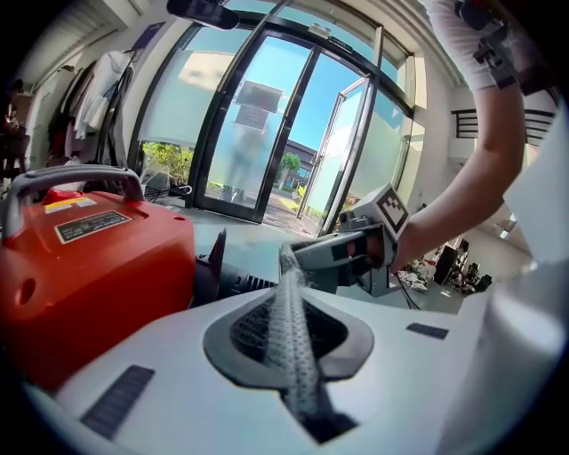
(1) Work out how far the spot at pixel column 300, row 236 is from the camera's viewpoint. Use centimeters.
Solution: 148.7 centimeters
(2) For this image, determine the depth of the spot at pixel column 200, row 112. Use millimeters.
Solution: 963 millimeters
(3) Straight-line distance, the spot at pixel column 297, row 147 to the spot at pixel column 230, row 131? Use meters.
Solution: 1.139 meters
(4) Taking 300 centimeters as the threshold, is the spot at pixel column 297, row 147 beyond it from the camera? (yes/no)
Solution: no
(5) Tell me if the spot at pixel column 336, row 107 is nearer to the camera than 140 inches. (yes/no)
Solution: yes
